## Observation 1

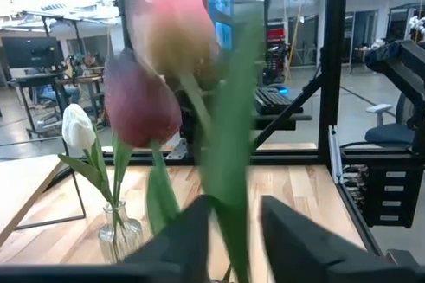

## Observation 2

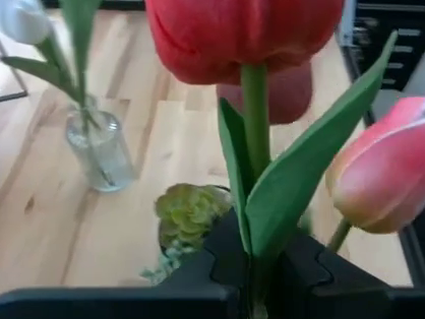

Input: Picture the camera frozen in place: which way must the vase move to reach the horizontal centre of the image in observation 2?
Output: right
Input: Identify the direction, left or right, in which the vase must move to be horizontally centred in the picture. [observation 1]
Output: right
